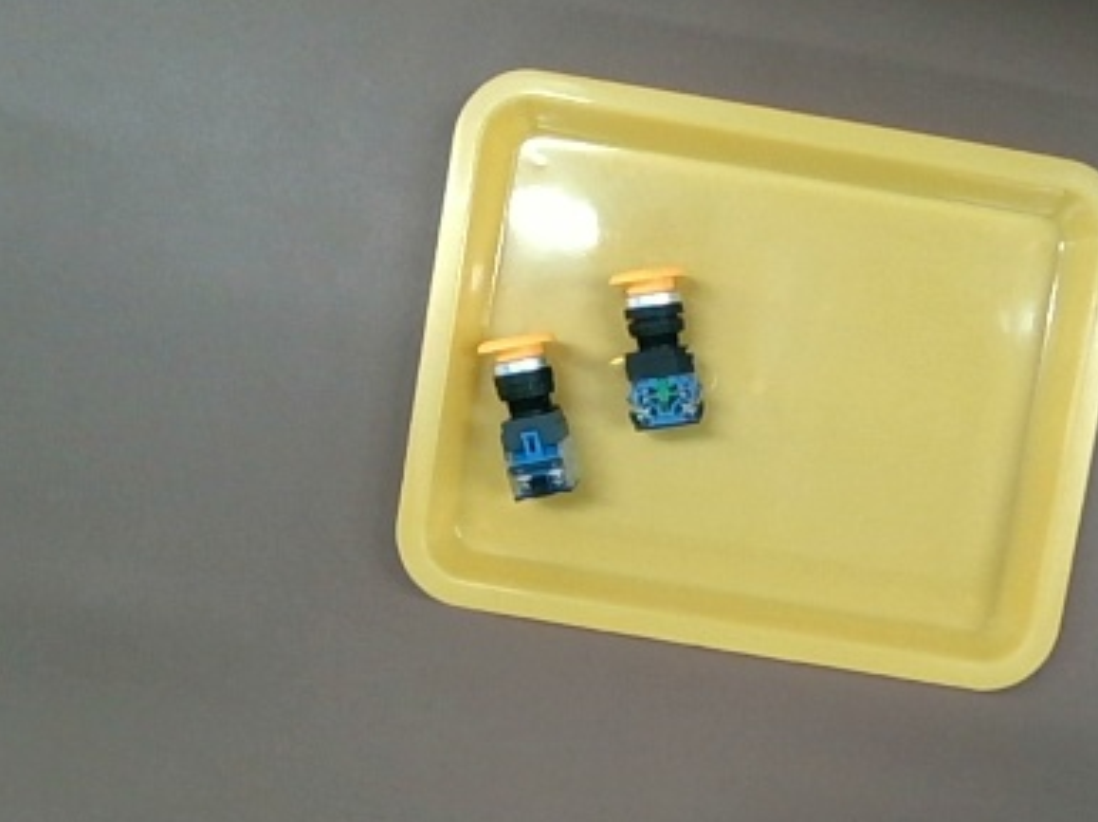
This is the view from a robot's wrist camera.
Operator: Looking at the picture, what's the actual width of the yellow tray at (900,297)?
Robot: 0.334 metres
